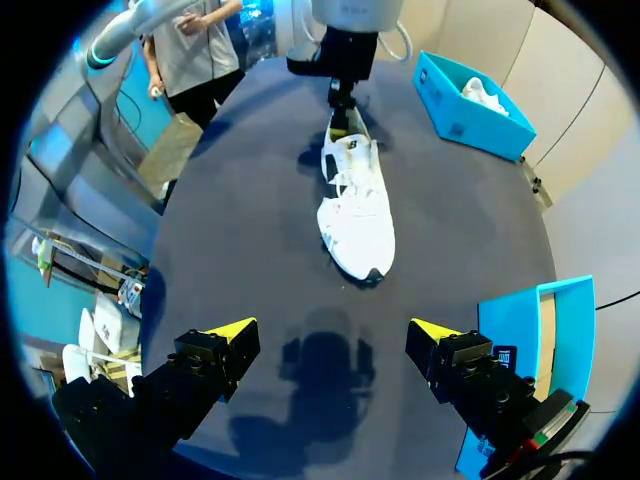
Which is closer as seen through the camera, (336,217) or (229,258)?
(336,217)

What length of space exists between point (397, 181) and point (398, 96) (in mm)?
369

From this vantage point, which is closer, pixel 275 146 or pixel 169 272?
pixel 169 272

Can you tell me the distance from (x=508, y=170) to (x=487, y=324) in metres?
0.456

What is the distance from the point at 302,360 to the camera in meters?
0.274

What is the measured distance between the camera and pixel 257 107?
479 mm

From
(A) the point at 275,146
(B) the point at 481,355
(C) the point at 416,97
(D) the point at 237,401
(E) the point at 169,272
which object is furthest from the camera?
(C) the point at 416,97

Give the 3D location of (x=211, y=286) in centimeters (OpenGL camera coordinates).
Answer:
(-20.7, -6.9, -30.7)

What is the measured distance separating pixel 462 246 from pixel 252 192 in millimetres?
409

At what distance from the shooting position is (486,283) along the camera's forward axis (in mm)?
315

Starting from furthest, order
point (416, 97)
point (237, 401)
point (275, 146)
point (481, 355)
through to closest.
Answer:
1. point (416, 97)
2. point (275, 146)
3. point (237, 401)
4. point (481, 355)

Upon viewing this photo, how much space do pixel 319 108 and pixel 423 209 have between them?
1.229 ft

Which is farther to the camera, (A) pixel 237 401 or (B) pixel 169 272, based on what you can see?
(B) pixel 169 272

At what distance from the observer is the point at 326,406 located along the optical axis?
248 mm

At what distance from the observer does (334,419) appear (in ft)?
0.786

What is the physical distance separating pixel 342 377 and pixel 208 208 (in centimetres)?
38.5

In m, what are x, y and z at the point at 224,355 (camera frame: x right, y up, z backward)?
(-0.047, -0.047, -0.072)

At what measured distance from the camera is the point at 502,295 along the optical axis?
0.306 m

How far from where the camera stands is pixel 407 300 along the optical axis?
30.7 cm

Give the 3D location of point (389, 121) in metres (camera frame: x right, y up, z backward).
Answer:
(0.141, 0.317, -0.456)

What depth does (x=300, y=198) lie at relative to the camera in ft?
1.205

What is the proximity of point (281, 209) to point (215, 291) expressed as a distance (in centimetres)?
18.3

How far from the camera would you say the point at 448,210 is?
1.201 ft
